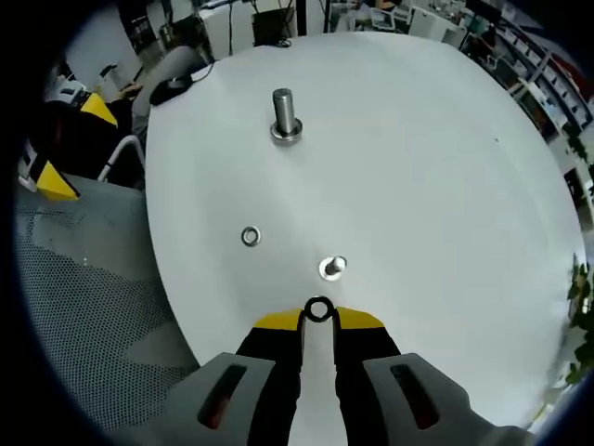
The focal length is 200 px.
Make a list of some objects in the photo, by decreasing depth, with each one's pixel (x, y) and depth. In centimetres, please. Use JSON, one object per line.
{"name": "large silver bolt", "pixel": [287, 128], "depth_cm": 19.6}
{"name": "silver metal washer", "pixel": [251, 236], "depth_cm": 18.2}

